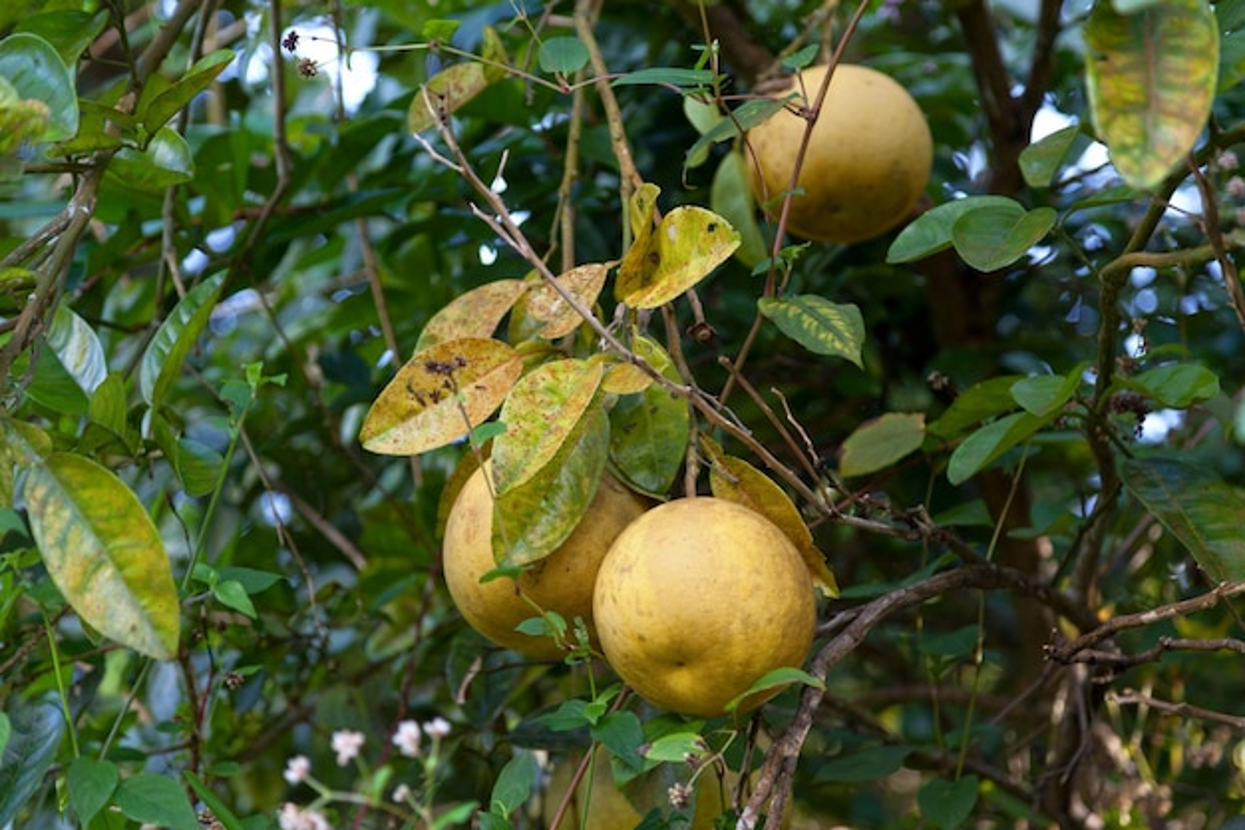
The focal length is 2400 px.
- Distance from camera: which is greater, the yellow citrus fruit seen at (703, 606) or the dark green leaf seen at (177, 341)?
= dark green leaf
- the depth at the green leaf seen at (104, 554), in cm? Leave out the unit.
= 124
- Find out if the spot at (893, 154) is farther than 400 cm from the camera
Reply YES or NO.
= NO
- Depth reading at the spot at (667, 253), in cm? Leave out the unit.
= 138
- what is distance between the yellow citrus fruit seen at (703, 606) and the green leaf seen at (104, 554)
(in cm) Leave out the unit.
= 31
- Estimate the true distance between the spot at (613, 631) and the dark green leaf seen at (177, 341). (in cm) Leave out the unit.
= 37
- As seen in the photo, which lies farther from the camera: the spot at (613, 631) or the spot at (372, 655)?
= spot at (372, 655)
